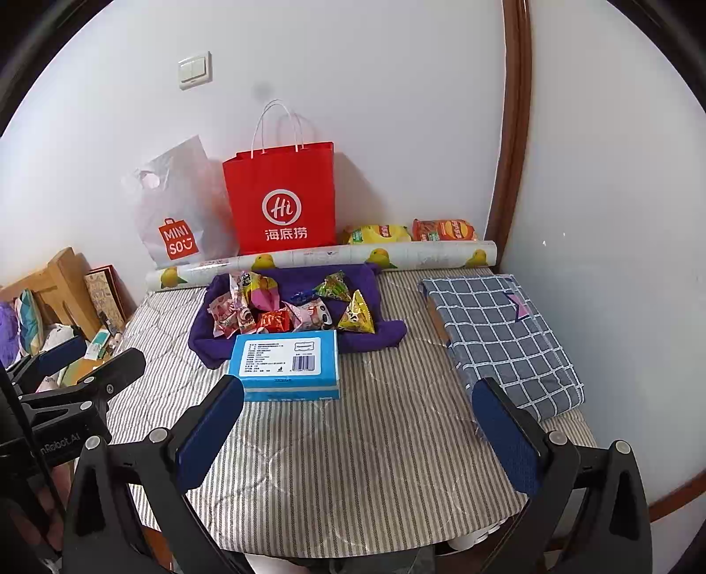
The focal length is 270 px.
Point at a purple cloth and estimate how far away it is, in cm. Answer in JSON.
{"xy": [295, 280], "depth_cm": 57.0}
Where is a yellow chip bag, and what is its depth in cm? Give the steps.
Location: (356, 319)
Opposite edges: (346, 308), (372, 321)
Span in the image = √((372 − 346)² + (321 − 308)²) = 29 px
Real span ≈ 4.8 cm
Depth = focal length × real span ÷ span in the image = 270 × 4.8 ÷ 29 = 44.7 cm
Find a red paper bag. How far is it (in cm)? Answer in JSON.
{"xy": [280, 190], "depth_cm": 50.8}
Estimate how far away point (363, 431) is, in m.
0.338
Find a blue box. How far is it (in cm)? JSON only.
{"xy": [276, 365], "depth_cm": 35.0}
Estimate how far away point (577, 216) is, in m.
0.432
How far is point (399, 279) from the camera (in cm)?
60.4
